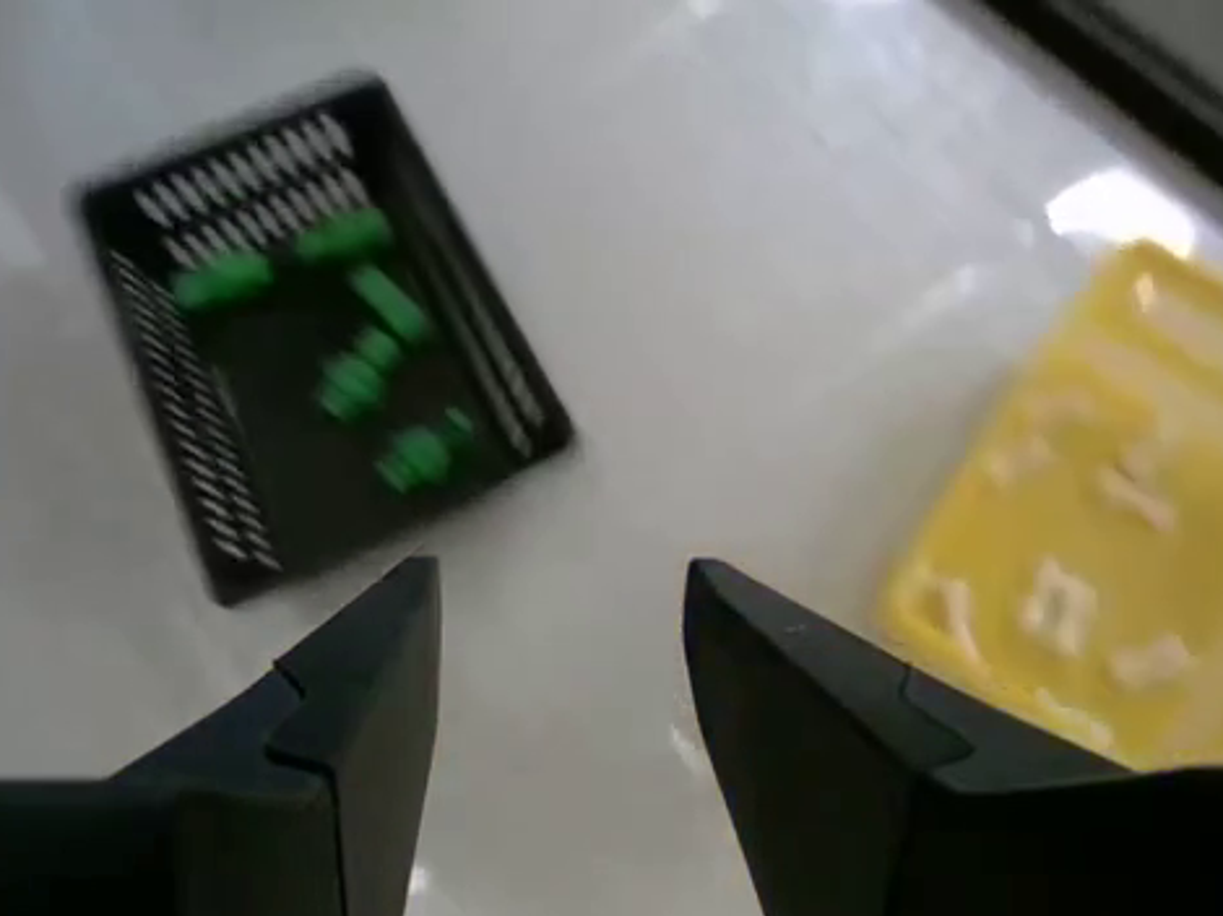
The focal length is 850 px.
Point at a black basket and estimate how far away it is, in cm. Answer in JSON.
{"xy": [284, 498], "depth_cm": 29.2}
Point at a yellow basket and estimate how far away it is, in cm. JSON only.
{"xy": [1112, 594], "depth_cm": 27.4}
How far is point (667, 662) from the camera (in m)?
0.275
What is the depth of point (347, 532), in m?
0.287
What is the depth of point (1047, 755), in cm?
6.1
